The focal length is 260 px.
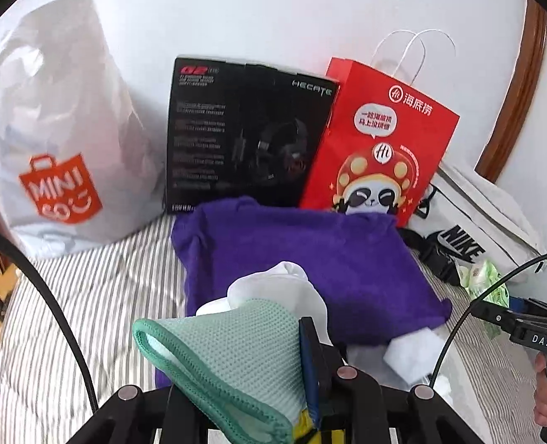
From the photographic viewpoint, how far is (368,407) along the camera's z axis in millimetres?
53

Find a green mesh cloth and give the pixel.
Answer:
[229,362]

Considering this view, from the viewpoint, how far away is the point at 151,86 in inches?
12.82

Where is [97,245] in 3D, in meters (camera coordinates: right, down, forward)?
(-0.244, 0.024, 0.294)

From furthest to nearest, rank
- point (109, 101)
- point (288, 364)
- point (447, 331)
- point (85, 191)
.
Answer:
point (447, 331) > point (85, 191) > point (109, 101) > point (288, 364)

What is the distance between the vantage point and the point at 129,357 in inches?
7.83

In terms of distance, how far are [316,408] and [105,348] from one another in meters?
0.24

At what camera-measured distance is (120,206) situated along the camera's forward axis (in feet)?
0.92

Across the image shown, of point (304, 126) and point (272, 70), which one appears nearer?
point (272, 70)

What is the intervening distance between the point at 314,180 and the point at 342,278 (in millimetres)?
151

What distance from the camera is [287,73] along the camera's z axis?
11.11 inches

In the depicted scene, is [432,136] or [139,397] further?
[432,136]

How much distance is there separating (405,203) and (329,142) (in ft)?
0.65

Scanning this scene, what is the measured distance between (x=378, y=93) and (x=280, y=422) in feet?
1.24

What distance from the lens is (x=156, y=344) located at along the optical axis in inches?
2.79

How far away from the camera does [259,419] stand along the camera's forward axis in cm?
6.1

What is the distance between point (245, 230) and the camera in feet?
1.21

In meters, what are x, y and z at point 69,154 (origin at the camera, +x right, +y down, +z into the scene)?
(-0.190, -0.072, 0.179)
